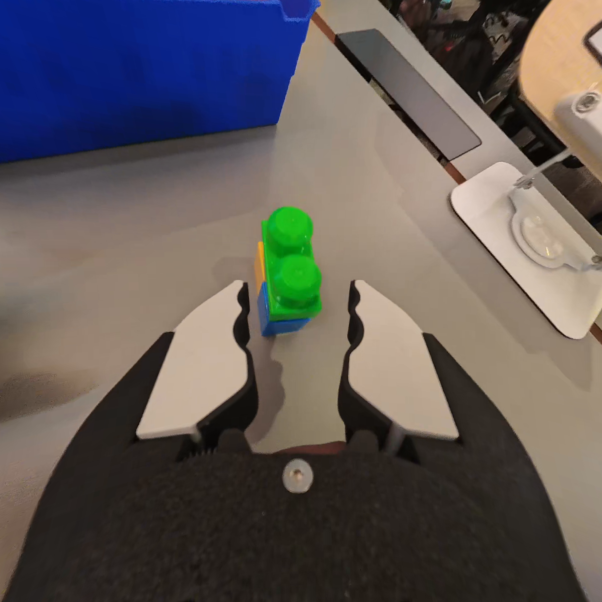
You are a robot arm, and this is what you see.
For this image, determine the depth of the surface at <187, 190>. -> 22.7cm.
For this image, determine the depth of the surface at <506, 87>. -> 193.5cm.
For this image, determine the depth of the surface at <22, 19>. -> 13.3cm.
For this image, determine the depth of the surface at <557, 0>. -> 18.5cm.
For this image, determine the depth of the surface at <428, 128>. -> 35.5cm.
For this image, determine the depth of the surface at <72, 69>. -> 16.0cm.
